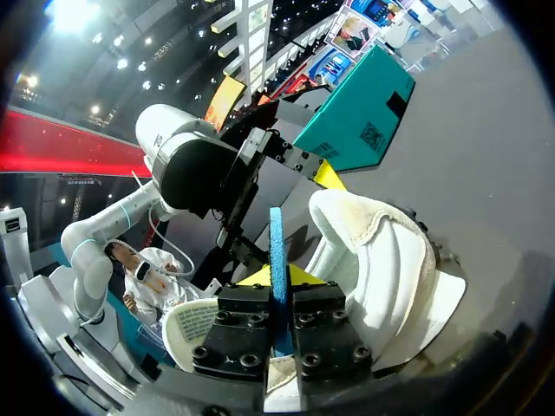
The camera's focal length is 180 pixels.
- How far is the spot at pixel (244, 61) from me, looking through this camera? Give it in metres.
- Looking through the camera, the spot at pixel (244, 61) is about 5.33 metres away.
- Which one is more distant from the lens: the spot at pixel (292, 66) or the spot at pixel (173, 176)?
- Depth comparison of the spot at pixel (292, 66) and the spot at pixel (173, 176): the farther is the spot at pixel (292, 66).
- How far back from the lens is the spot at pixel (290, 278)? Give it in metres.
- In this image, the depth of the spot at pixel (290, 278) is roughly 0.09 metres.
